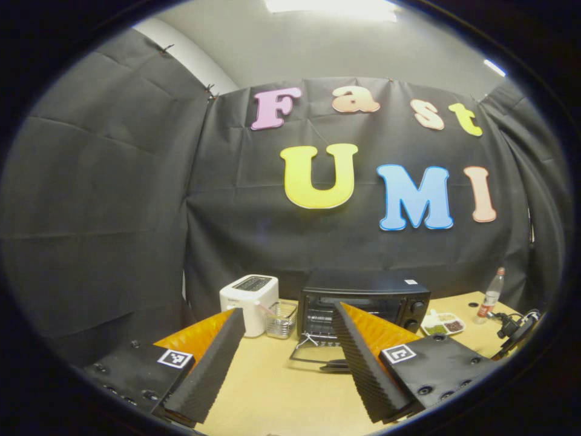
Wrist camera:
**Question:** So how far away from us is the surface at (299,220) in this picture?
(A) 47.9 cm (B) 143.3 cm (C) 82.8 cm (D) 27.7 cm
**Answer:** C

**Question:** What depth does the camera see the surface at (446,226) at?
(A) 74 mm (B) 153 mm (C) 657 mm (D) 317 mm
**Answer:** C

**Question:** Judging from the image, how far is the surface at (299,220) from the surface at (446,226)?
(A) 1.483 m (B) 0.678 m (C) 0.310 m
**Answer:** B

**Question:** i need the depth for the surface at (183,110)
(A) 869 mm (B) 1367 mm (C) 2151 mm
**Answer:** A

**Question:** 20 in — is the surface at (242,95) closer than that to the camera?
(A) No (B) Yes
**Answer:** A

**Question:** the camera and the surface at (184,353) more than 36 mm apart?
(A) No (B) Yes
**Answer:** B

